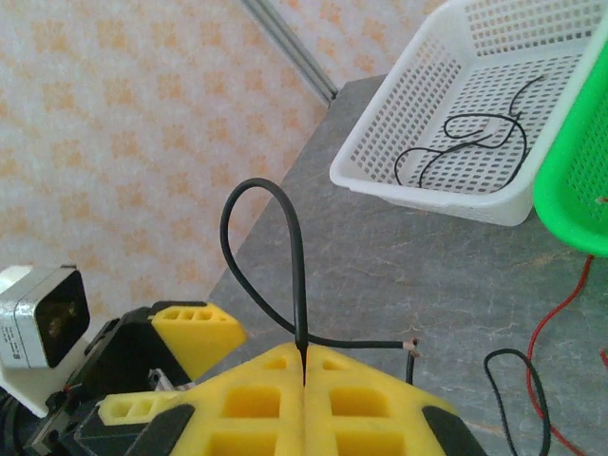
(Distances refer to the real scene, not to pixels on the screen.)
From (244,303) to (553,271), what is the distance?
47.2 centimetres

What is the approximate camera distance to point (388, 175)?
1.793ft

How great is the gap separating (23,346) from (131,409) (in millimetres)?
64

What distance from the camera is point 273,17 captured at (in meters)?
0.791

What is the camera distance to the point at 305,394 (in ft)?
0.221

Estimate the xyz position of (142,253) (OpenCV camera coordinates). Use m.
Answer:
(-0.330, 0.056, 0.737)

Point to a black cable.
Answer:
(249, 241)

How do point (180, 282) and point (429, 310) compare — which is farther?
point (180, 282)

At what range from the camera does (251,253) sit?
732mm

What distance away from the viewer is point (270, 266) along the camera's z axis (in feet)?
2.187

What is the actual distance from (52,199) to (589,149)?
756mm

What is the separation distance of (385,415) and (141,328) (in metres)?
0.228

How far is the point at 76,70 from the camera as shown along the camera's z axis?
2.055ft

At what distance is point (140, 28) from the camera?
67.2 centimetres

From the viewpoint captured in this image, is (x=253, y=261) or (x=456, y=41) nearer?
(x=456, y=41)

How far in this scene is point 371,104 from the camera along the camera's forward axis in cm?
53.5

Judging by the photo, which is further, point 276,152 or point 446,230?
point 276,152

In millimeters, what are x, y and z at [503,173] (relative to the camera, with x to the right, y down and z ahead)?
(238, -62, 447)
